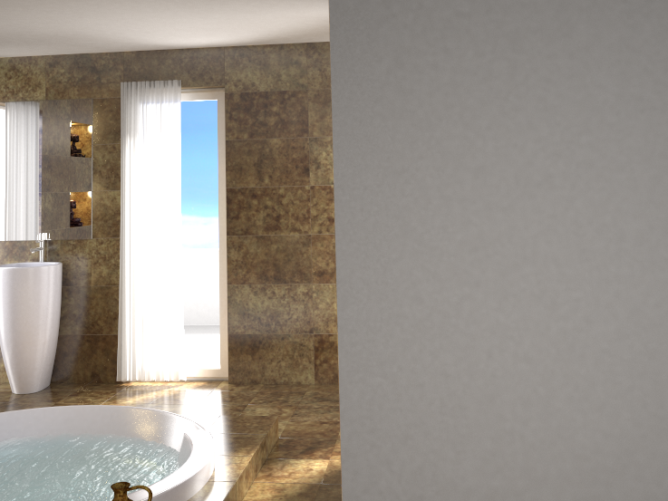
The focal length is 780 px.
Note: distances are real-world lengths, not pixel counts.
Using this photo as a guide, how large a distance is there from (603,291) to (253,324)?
425cm

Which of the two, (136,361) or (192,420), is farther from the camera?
(136,361)

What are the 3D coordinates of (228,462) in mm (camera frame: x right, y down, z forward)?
(-501, 988, 3969)

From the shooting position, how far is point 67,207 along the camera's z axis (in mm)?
6018

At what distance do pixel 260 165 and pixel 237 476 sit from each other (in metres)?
2.62

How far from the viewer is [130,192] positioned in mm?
5928

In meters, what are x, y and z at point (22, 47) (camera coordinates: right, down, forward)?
(-2.31, -1.48, 5.60)

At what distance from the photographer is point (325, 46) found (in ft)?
18.7

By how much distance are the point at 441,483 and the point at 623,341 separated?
537mm

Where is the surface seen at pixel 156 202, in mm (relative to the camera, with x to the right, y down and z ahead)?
(-1333, -362, 5899)

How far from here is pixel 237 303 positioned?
5.93 metres

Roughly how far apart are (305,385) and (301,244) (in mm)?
1001

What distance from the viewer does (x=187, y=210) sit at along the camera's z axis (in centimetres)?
2071

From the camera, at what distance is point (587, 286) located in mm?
1883

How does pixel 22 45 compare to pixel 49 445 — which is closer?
pixel 49 445

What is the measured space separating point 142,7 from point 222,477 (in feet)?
8.50

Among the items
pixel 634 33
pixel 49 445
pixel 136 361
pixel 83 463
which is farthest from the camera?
pixel 136 361

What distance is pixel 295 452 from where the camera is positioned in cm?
448

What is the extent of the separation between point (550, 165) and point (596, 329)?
0.39 metres

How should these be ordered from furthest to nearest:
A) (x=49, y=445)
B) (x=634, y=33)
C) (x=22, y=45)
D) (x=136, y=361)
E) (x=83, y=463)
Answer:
(x=136, y=361), (x=22, y=45), (x=49, y=445), (x=83, y=463), (x=634, y=33)

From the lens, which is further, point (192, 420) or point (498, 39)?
point (192, 420)

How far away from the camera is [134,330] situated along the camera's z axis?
236 inches

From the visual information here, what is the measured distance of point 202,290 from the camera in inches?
339
